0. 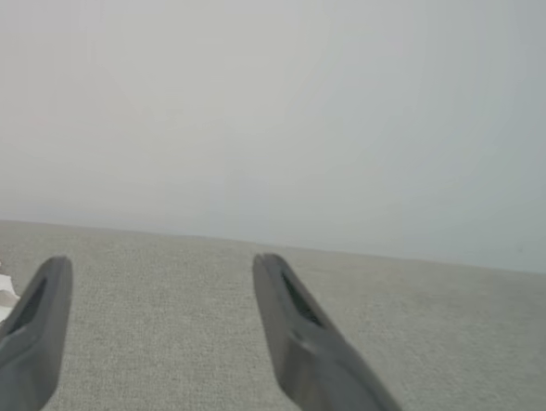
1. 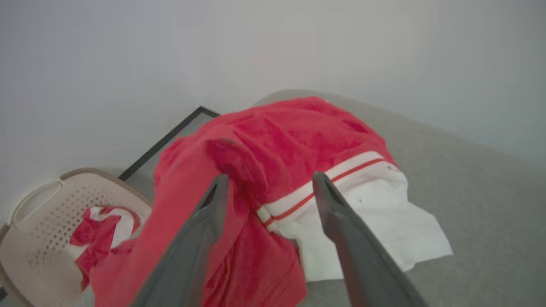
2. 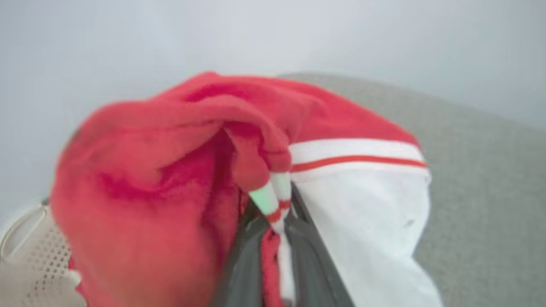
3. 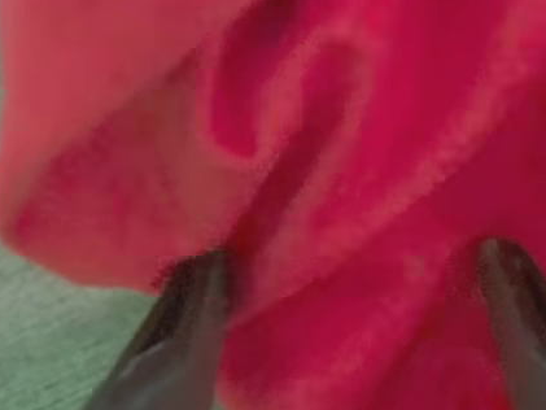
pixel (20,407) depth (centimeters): 10.4
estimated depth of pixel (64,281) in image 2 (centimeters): 50.7
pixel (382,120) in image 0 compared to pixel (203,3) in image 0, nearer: pixel (203,3) in image 0
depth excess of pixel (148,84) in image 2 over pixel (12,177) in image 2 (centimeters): 17.9
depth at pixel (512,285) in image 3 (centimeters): 8.7
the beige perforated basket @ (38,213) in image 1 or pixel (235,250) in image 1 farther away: beige perforated basket @ (38,213) in image 1
